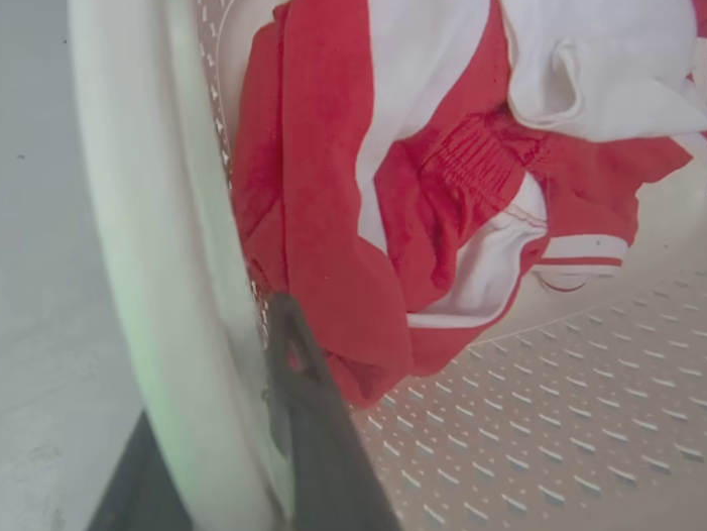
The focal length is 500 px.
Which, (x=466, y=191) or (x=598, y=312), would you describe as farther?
(x=598, y=312)

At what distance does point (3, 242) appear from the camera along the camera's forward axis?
212mm

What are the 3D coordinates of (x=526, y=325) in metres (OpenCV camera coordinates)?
(0.088, 0.031, 0.276)

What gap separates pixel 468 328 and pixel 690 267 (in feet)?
0.520

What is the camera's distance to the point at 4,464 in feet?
0.737

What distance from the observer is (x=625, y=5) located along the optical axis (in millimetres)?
200

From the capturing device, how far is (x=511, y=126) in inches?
8.05

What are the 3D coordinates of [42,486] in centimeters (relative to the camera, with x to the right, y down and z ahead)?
(-16.2, 11.7, 23.2)

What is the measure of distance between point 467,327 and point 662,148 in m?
0.130

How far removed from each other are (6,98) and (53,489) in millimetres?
199

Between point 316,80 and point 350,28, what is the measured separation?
0.065 feet

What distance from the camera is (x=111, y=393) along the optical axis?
0.234 meters

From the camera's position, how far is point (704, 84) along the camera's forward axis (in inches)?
11.18

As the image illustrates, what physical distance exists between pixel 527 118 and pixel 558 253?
0.086 m

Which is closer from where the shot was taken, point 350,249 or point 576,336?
point 350,249

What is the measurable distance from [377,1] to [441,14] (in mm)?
23

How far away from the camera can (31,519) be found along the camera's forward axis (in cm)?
23.3

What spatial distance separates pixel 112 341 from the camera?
23.0 cm

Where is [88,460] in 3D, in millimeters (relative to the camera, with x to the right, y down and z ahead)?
(-137, 102, 235)

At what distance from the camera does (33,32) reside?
0.666 ft
